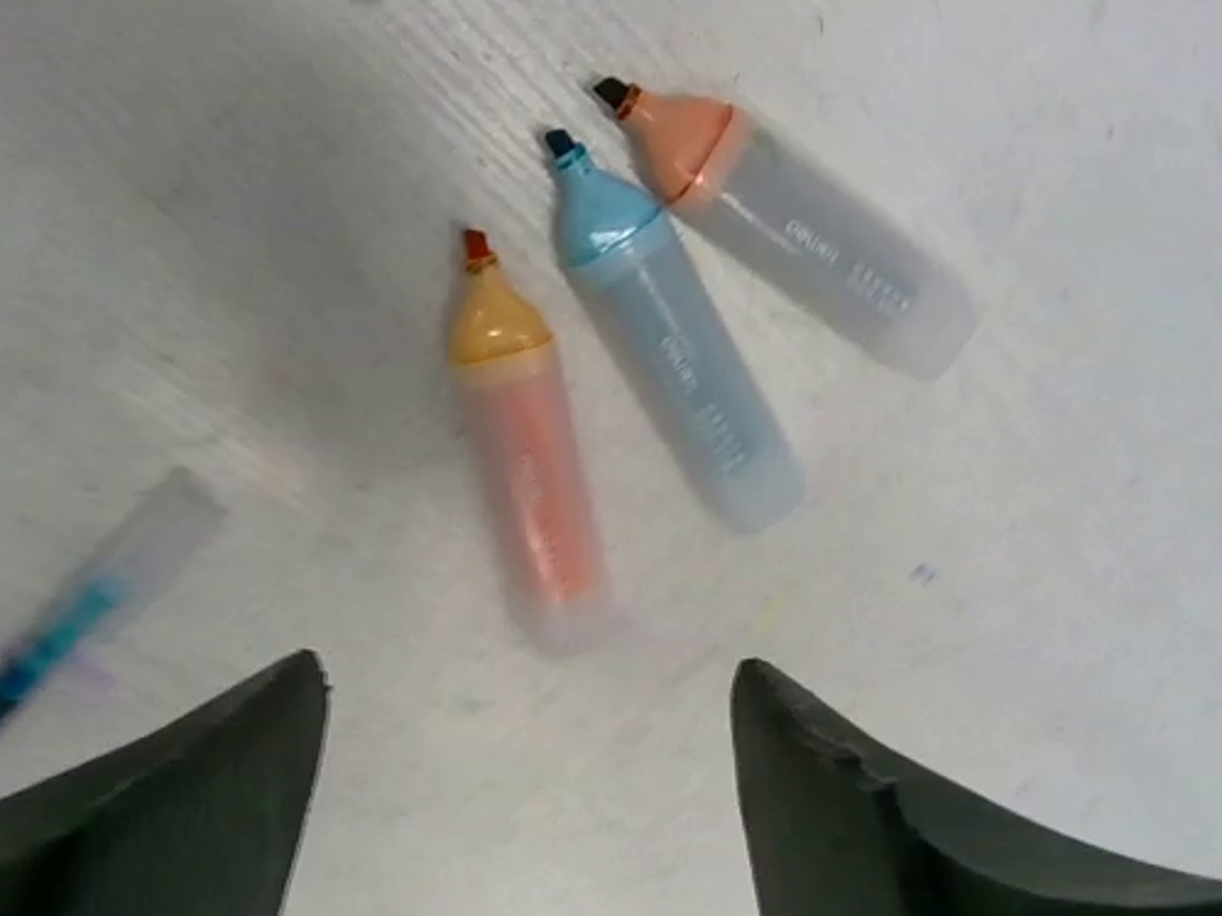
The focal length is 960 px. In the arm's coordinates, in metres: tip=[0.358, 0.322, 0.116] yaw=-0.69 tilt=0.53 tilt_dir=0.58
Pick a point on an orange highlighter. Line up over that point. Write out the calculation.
Orange highlighter: at (503, 341)
Spot straight below the gripper: (477, 504)
Offset right in the picture ≈ 0.006 m
Offset up in the picture ≈ 0.041 m
Picture right, in the arm's axes = (cos(yaw), sin(yaw)) = (cos(-0.69), sin(-0.69)) = (0.771, -0.637)
Picture up, in the arm's axes = (-sin(yaw), cos(yaw)) = (0.637, 0.771)
Move = offset right * picture right + offset up * picture up = 0.006 * (0.771, -0.637) + 0.041 * (0.637, 0.771) = (0.031, 0.028) m
New position = tip + move = (0.358, 0.322) + (0.031, 0.028) = (0.389, 0.350) m
Distance to move = sqrt(0.031^2 + 0.028^2) = 0.042 m
Lined up already (within 0.02 m)? 0.042 >= 0.02, so no
